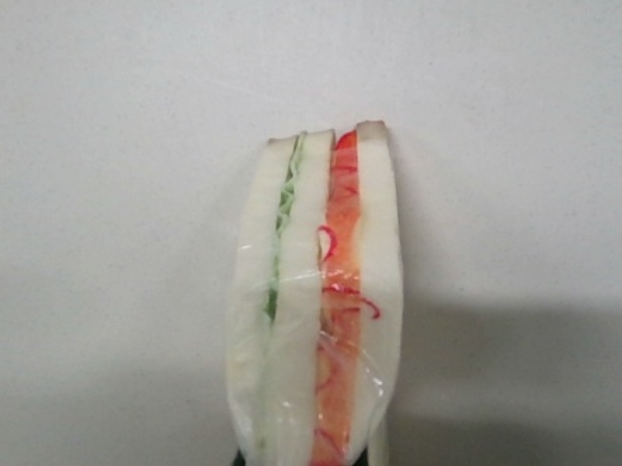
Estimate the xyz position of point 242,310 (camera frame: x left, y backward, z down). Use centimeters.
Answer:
(1.8, -14.3, 2.1)

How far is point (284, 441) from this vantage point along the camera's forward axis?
0.119m

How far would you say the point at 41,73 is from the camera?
230 millimetres

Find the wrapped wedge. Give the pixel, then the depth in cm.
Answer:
(316, 336), 13.4 cm

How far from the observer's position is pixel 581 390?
0.207 metres

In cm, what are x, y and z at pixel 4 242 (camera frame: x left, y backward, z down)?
(12.8, -23.8, 0.4)

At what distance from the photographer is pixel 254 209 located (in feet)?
0.571

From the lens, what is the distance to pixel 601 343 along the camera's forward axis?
205mm

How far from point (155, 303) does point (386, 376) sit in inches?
5.11

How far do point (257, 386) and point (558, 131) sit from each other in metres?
0.150

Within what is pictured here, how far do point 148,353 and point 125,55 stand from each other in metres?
0.121

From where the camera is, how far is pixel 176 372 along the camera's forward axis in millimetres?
232

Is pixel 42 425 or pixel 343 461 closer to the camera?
pixel 343 461

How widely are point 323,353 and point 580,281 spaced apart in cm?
12.6

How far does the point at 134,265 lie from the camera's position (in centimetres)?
23.1

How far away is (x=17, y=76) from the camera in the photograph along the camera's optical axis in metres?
0.231

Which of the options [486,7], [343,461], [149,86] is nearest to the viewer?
[343,461]

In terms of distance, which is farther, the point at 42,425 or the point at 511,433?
the point at 42,425
